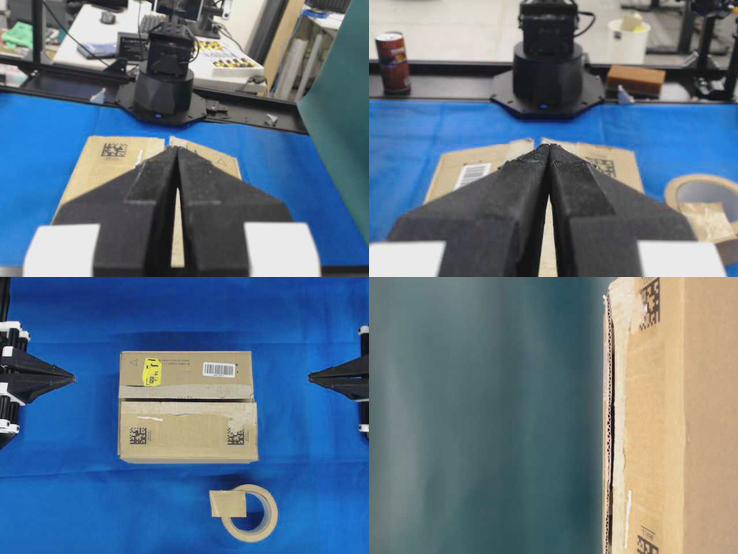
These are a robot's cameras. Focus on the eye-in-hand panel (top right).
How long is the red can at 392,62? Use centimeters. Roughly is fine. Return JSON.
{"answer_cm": 12}
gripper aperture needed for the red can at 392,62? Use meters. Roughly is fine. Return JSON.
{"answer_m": 0.05}
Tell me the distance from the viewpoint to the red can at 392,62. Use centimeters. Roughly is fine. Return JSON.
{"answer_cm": 84}
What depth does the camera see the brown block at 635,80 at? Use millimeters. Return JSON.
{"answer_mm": 862}
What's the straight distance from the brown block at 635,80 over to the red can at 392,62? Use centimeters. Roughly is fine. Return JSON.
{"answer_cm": 46}
